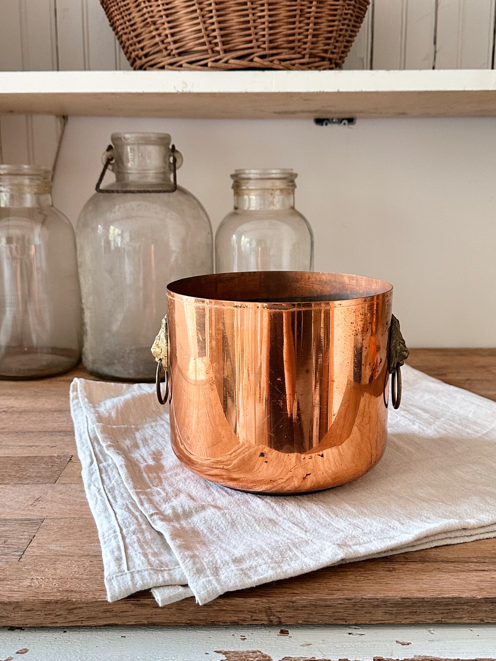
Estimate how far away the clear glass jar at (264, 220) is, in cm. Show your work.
Opposite edges: (264, 169), (264, 270)
True size ≈ 14.2 cm
Apparent size = 270 − 169 = 101 px
Focal length ≈ 610 px
Depth = focal length × true size / apparent size = 610 × 14.2 / 101 = 85.8 cm
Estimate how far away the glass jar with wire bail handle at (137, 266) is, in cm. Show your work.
Opposite edges: (143, 132), (143, 381)
True size ≈ 33.3 cm
Apparent size = 381 − 132 = 249 px
Depth = focal length × true size / apparent size = 610 × 33.3 / 249 = 81.6 cm
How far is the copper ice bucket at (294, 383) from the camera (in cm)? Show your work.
Opposite edges: (151, 352), (407, 352)
True size ≈ 19.0 cm
Apparent size = 407 − 151 = 256 px
Depth = focal length × true size / apparent size = 610 × 19.0 / 256 = 45.3 cm
